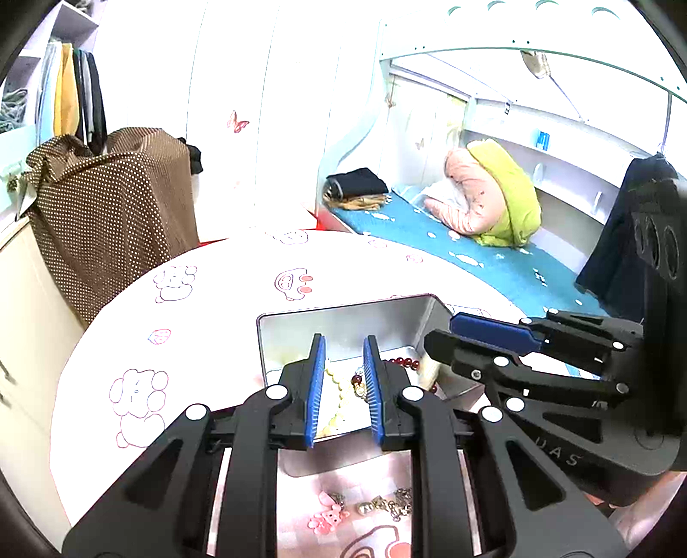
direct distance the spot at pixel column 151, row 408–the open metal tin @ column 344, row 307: 17.9 centimeters
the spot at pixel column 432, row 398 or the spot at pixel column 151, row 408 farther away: the spot at pixel column 151, row 408
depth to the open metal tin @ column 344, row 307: 18.8 centimeters
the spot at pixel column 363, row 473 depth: 14.2 centimeters
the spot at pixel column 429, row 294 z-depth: 21.2 centimeters
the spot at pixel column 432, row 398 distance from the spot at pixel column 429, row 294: 14.6 centimeters
